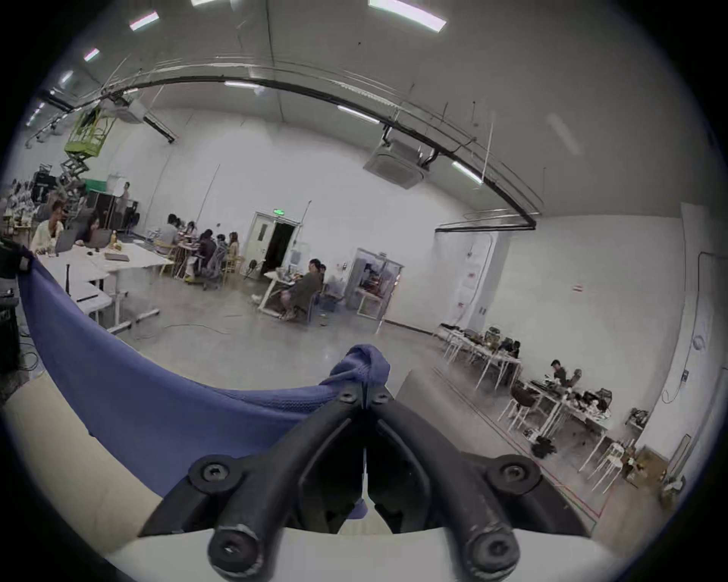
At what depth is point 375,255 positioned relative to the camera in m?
6.865

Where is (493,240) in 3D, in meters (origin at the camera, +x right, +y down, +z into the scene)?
(4.517, -1.757, 6.504)

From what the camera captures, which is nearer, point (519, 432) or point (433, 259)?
point (519, 432)

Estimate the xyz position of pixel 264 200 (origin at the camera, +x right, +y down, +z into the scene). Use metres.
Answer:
(-3.084, -2.823, 5.854)

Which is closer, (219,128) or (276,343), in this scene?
(276,343)

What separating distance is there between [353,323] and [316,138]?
601.9 cm

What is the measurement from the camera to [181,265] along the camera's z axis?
363.1cm

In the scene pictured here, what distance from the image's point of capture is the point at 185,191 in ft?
16.681

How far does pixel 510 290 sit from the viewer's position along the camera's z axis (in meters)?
6.007

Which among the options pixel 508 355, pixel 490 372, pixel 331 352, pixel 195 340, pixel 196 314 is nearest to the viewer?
pixel 195 340

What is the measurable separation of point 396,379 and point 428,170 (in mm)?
3476

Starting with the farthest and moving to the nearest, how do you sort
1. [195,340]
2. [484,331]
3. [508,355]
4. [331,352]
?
1. [484,331]
2. [508,355]
3. [331,352]
4. [195,340]

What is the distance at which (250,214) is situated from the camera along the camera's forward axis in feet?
19.142

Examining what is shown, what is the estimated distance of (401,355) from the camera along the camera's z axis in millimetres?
4504

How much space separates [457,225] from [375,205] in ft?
10.067

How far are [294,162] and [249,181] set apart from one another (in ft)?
5.068

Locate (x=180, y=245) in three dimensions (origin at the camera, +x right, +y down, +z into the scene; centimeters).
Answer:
(-376.5, -93.4, 330.5)

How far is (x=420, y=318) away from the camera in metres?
7.594

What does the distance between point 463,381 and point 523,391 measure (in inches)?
62.86

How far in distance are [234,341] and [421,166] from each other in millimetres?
3856

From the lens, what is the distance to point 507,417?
8.985 ft

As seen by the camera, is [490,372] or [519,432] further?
[490,372]

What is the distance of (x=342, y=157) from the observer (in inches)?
240.41
